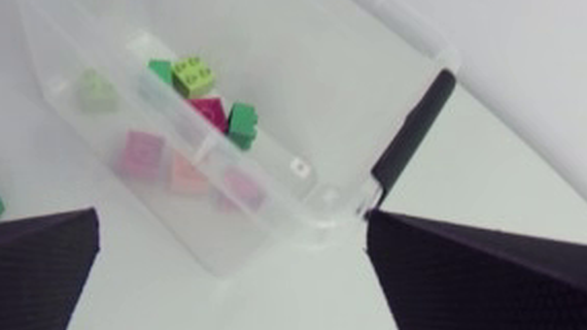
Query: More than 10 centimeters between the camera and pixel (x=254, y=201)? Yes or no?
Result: yes
